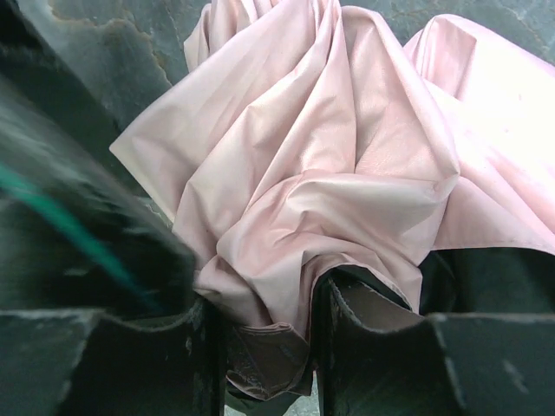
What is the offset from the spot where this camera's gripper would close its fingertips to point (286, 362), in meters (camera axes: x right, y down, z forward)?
(0.005, 0.024, -0.058)

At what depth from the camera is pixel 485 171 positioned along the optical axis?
0.318 ft

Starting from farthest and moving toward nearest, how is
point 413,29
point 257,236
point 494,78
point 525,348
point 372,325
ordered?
point 413,29 > point 494,78 > point 257,236 > point 372,325 > point 525,348

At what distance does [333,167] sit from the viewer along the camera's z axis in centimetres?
9.2

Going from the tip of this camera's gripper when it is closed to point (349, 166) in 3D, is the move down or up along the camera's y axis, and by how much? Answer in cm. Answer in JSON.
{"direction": "up", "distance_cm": 2.9}

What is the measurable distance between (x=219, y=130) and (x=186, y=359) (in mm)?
61

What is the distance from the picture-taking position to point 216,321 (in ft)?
0.315

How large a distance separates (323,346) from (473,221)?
0.180 feet

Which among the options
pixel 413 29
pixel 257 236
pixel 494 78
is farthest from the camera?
pixel 413 29

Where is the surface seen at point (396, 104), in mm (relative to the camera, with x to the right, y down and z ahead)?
(34, -30, 97)

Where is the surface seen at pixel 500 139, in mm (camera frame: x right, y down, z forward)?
(69, -21, 103)

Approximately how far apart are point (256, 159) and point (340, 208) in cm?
2.6

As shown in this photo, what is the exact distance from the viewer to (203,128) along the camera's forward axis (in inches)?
3.83

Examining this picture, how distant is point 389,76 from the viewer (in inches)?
3.79

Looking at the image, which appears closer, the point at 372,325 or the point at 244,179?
the point at 372,325

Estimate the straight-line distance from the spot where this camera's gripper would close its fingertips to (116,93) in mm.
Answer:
99

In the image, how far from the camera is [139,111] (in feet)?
0.498

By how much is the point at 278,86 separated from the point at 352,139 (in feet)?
0.082

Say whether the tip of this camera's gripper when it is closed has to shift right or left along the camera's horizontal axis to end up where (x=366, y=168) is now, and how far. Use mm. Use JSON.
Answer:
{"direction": "right", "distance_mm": 27}

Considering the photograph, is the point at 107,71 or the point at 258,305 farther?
the point at 107,71

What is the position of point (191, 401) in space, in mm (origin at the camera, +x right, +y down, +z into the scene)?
(-19, 42, 74)

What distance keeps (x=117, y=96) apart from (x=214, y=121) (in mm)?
81

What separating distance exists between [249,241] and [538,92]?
0.096 metres

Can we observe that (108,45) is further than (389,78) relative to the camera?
Yes

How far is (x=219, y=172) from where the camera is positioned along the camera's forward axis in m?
0.088

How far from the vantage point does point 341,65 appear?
9.4cm

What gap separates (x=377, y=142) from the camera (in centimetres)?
9.6
